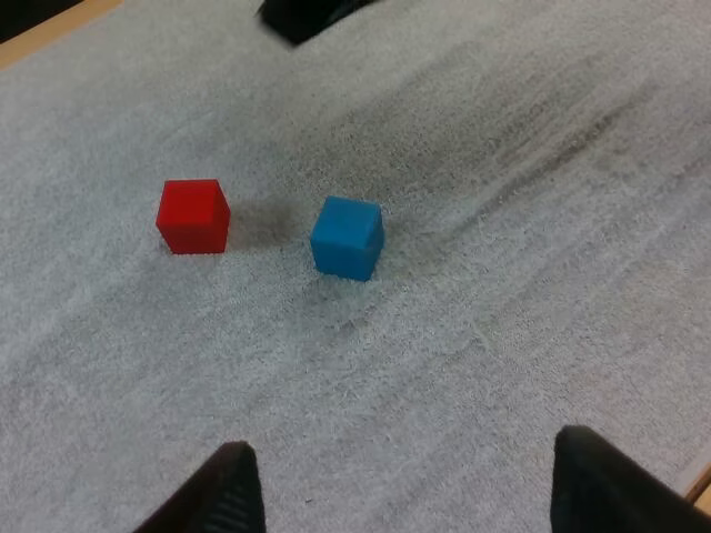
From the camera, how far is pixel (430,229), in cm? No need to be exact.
50 cm

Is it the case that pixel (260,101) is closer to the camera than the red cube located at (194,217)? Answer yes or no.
no

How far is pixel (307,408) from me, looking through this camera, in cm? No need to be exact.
43 cm

